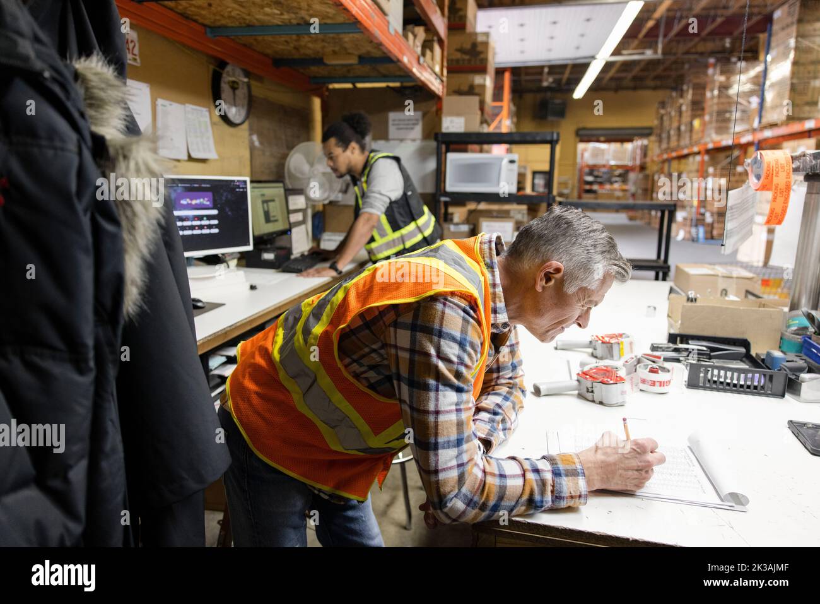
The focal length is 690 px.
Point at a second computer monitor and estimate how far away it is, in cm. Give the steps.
Location: (269, 208)
Opposite edges: (267, 182), (270, 234)
Apparent size = √((270 - 267)² + (234 - 182)²) = 52 px
True size ≈ 23.8 cm
Depth = focal length · true size / apparent size = 690 · 23.8 / 52 = 315.8 cm
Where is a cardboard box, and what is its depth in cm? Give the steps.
Location: (729, 319)
Opposite edges: (667, 313), (784, 325)
Apparent size = √((784 - 667)² + (325 - 313)²) = 118 px
True size ≈ 34.6 cm
Depth = focal length · true size / apparent size = 690 · 34.6 / 118 = 202.3 cm
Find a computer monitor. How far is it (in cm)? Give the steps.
Location: (210, 213)
Opposite edges: (166, 177), (253, 248)
Apparent size = √((253 - 166)² + (248 - 177)²) = 112 px
True size ≈ 42.4 cm
Depth = focal length · true size / apparent size = 690 · 42.4 / 112 = 261.2 cm
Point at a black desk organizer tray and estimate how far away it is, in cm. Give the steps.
Location: (730, 373)
Opposite edges: (668, 341), (784, 388)
Apparent size = √((784 - 668)² + (388 - 341)²) = 125 px
True size ≈ 31.9 cm
Depth = focal length · true size / apparent size = 690 · 31.9 / 125 = 176.1 cm
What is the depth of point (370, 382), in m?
1.23
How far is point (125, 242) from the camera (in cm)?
92.6
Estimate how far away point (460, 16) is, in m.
4.27
